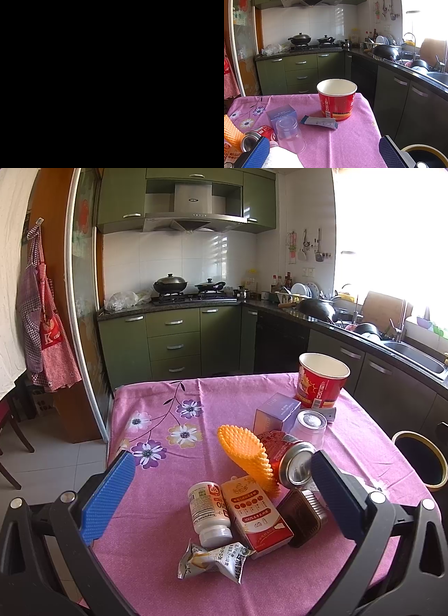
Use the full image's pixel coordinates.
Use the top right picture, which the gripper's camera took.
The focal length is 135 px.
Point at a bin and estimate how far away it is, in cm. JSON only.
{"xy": [424, 153], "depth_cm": 35.4}
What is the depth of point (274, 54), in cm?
175.7
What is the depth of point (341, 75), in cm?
198.5
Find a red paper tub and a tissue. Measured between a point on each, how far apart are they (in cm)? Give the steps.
Red paper tub: at (336, 99), depth ≈ 38.7 cm
Tissue: at (284, 163), depth ≈ 22.6 cm
Gap in the image plane ≈ 16.5 cm
Depth gap = 38.7 − 22.6 = 16.1 cm
Distance = √(gap in the image plane² + depth gap²) = √(16.5² + 16.1²) = 23.1 cm
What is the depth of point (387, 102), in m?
1.01
